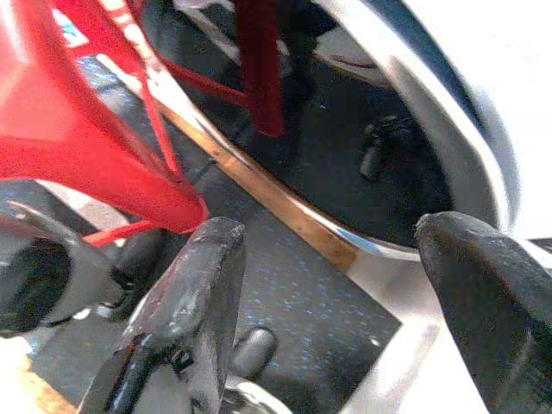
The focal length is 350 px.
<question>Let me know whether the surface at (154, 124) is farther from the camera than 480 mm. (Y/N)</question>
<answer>Y.</answer>
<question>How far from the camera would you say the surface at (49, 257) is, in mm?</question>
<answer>It's 312 mm away.</answer>
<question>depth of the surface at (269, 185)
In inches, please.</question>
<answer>Somewhere near 30.5 in.</answer>
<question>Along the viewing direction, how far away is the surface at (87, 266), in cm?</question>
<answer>About 39.0 cm from the camera.</answer>
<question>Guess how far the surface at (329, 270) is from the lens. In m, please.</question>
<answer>Around 0.682 m.</answer>
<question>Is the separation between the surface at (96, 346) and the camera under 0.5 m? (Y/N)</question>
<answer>N.</answer>
